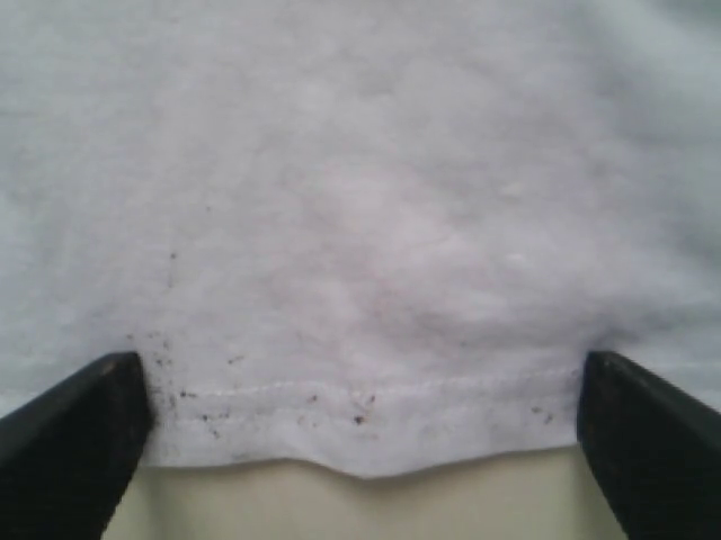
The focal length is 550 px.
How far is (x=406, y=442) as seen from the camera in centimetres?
12.5

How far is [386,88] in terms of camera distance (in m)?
0.103

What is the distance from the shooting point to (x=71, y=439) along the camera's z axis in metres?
0.092

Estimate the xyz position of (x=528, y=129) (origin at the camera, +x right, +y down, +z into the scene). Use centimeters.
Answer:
(3.2, -2.2, 10.6)

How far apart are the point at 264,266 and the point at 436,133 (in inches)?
1.72

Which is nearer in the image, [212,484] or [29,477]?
[29,477]

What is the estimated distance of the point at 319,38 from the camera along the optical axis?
10.0 cm

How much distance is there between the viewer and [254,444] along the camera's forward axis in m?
0.124

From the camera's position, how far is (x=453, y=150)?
10.7 cm

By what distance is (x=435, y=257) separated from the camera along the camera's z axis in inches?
4.48

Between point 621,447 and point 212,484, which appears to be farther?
point 212,484

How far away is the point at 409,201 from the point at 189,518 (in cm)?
9.4

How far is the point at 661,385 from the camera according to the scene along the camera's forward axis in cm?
9.9

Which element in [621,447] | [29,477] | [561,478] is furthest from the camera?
[561,478]

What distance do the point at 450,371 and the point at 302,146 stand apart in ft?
0.190

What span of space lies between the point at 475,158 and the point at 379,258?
28 mm

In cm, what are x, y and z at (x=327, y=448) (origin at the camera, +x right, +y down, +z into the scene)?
(-0.7, 4.5, 12.4)

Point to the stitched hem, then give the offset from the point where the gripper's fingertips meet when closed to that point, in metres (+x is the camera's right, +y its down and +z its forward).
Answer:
[362, 399], offset (-0.001, 0.003, 0.004)
